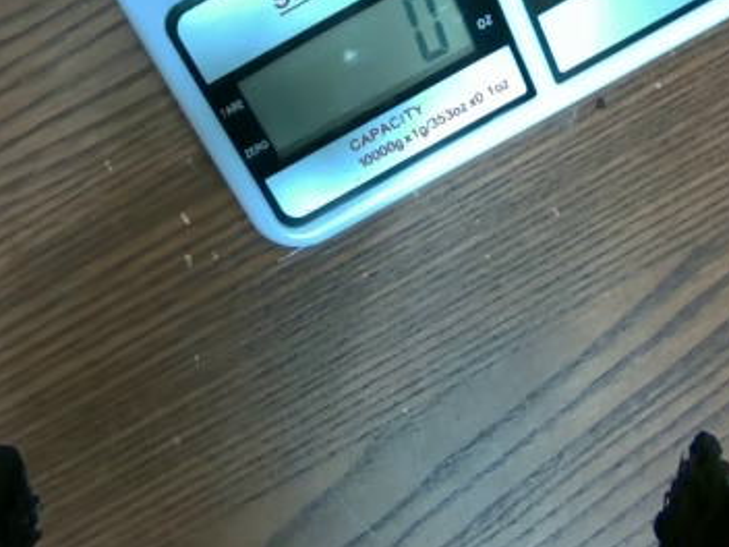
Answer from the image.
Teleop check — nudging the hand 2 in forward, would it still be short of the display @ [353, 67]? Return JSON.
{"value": true}
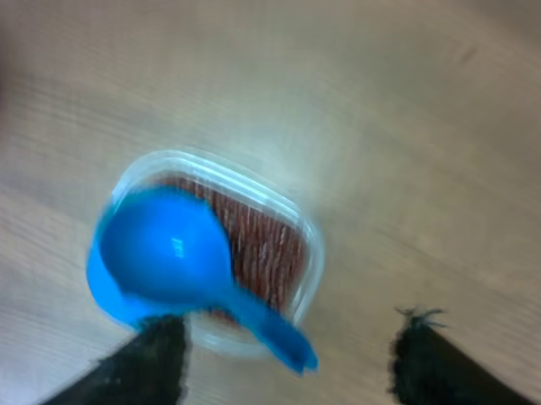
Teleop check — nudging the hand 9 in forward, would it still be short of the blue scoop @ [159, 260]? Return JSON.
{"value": false}
